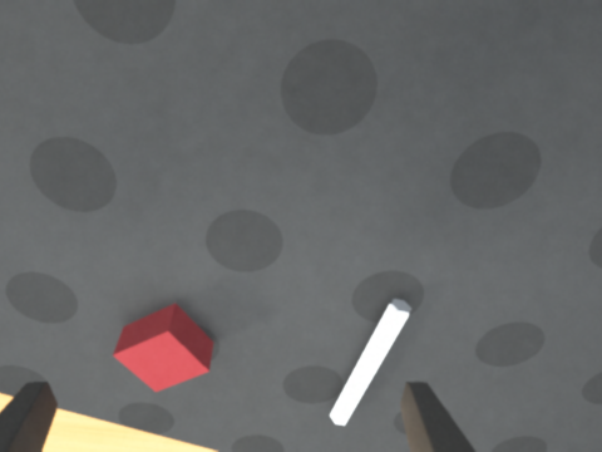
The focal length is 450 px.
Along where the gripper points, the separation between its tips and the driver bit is 2 inches.
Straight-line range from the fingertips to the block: 2 inches.
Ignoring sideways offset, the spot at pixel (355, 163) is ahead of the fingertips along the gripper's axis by 2 inches.
